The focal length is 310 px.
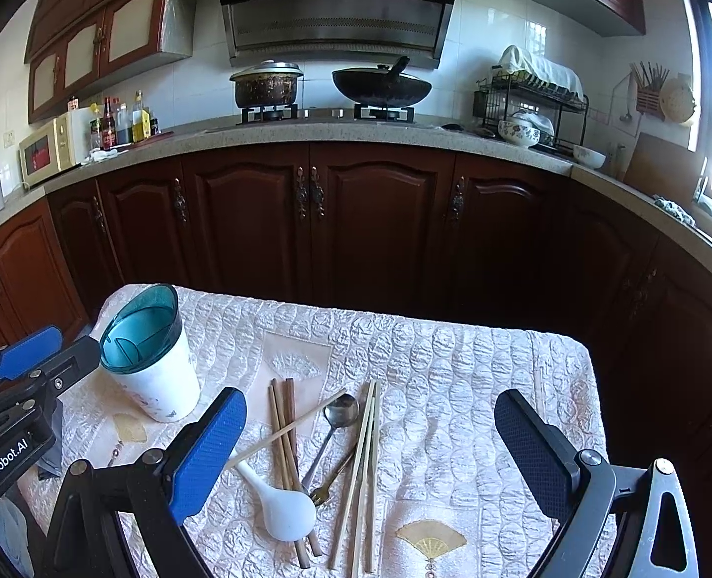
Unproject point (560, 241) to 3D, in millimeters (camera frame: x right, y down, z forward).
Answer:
(653, -163, 815)

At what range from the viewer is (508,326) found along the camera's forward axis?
1080 millimetres

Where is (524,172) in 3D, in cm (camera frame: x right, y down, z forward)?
(49.3, -35.4, 76.2)

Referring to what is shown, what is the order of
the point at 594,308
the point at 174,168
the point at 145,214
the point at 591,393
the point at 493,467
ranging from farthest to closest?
the point at 145,214 → the point at 174,168 → the point at 594,308 → the point at 591,393 → the point at 493,467

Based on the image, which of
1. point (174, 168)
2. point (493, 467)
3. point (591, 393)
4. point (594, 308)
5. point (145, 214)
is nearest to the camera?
point (493, 467)

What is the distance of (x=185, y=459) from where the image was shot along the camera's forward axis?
0.064 meters

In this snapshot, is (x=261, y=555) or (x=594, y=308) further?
(x=594, y=308)

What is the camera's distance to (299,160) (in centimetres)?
77.1

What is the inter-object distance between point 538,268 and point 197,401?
3.470 feet

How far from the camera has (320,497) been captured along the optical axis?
258 millimetres

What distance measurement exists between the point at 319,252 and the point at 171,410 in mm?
682

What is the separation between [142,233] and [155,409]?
2.766 ft

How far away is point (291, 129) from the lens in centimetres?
70.8

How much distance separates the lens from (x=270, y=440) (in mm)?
300

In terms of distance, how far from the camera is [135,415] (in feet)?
1.015

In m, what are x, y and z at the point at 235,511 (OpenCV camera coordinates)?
(-0.126, 0.224, 0.233)

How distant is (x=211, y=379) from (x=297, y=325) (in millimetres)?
148

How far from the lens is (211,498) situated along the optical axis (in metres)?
0.241

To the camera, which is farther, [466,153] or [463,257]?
[463,257]

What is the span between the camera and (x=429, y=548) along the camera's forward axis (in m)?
0.206

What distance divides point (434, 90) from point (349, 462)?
1.372 m

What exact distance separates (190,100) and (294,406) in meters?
1.458

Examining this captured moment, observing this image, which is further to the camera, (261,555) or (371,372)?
(371,372)
